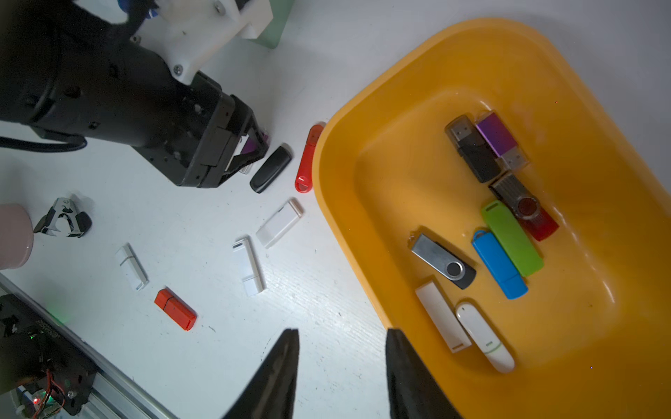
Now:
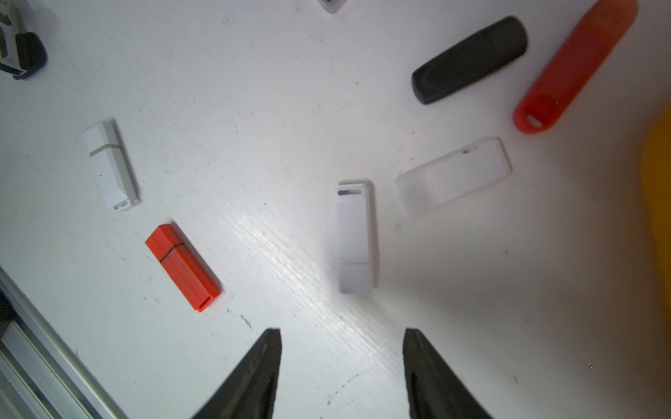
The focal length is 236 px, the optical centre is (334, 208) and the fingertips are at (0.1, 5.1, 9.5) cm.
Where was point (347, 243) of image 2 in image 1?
[242, 271]
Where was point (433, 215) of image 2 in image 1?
[278, 244]
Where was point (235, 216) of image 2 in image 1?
[194, 274]
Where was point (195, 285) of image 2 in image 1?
[182, 317]
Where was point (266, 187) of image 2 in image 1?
[204, 254]
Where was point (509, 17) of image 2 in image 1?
[281, 145]
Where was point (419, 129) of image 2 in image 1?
[262, 204]
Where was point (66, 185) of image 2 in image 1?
[111, 285]
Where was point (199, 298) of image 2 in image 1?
[185, 323]
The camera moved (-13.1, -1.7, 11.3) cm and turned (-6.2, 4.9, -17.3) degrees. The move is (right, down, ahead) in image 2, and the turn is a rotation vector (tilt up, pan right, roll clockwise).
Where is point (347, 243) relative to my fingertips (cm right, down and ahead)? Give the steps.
In image 1: (242, 271)
Lens distortion: small
Corrected for the turn = (242, 271) rotated by (6.2, -4.9, 17.3) degrees = (209, 213)
Shift in x = 209 - 347 = -138 px
Pixels from centre = 209 - 334 = -125 px
Depth = (focal length · move right - pixels from centre · move ahead) / shift = (236 · (-13.1) - (-125) · 11.3) / (-138) = (-3091.6 - (-1412.5)) / (-138) = -1679.1 / (-138) = 12.2 cm
Right of the camera = (x - centre x) · depth / focal length = (347 - 334) · 12.2 / 236 = 0.7 cm
Down from the camera = (y - centre y) · depth / focal length = (243 - 208) · 12.2 / 236 = 1.8 cm
Offset = (right, down, depth) - fingertips = (0.7, 1.8, 12.2) - (0.1, 5.1, 9.5) = (0.6, -3.3, 2.7) cm
Between the fingers? no
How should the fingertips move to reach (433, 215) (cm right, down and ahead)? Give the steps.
In image 1: (278, 244)
Lens distortion: small
Corrected for the turn = (278, 244) rotated by (6.2, -4.9, 17.3) degrees = (252, 198)
Shift in x = 252 - 433 = -181 px
Pixels from centre = 252 - 334 = -82 px
Depth = (focal length · move right - pixels from centre · move ahead) / shift = (236 · (-13.1) - (-82) · 11.3) / (-181) = (-3091.6 - (-926.6)) / (-181) = -2165 / (-181) = 12.0 cm
Right of the camera = (x - centre x) · depth / focal length = (433 - 334) · 12.0 / 236 = 5.0 cm
Down from the camera = (y - centre y) · depth / focal length = (215 - 208) · 12.0 / 236 = 0.4 cm
Offset = (right, down, depth) - fingertips = (5.0, 0.4, 12.0) - (0.1, 5.1, 9.5) = (4.9, -4.7, 2.5) cm
Between the fingers? no
